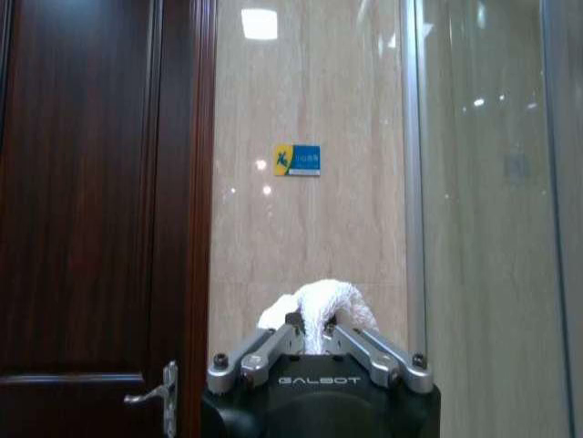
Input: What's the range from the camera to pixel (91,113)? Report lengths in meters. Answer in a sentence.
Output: The camera sees pixel (91,113) at a depth of 0.833 m.
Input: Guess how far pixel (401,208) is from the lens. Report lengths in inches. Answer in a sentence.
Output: Seen from the camera, pixel (401,208) lies at a depth of 30.2 in.
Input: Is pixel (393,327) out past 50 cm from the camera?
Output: yes
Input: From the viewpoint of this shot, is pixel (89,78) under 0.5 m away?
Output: no
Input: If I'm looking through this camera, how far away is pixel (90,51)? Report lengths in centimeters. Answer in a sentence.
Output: In this image, the depth of pixel (90,51) is roughly 84.3 cm.
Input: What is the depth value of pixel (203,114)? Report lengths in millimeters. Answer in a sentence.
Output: The camera is separated from pixel (203,114) by 745 mm.
